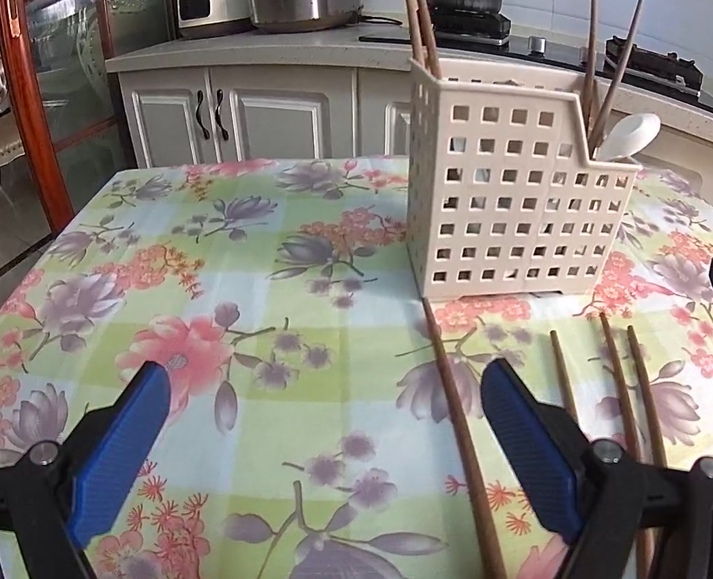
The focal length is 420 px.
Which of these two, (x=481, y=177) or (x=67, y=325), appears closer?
(x=481, y=177)

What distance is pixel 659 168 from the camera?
1.901 ft

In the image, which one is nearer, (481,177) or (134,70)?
(481,177)

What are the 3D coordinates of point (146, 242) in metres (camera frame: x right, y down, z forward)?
(-0.188, -0.040, 0.344)

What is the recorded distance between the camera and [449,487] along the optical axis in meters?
0.185

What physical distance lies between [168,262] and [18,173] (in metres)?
3.076

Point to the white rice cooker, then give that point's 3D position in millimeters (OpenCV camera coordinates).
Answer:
(213, 1), at (-391, -807, 930)

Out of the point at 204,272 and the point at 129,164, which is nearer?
the point at 204,272

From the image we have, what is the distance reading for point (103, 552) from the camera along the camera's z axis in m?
0.145

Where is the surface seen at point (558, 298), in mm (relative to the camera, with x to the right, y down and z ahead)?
(150, 9, 289)

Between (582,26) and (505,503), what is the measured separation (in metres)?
1.247

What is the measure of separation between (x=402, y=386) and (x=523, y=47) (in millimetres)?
814

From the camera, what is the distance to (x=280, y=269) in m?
0.314

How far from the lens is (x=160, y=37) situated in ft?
4.096

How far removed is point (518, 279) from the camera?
27.6 cm

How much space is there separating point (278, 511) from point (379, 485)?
49 mm

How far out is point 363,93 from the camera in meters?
0.742

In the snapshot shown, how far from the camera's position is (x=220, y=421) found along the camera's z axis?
21.2 cm
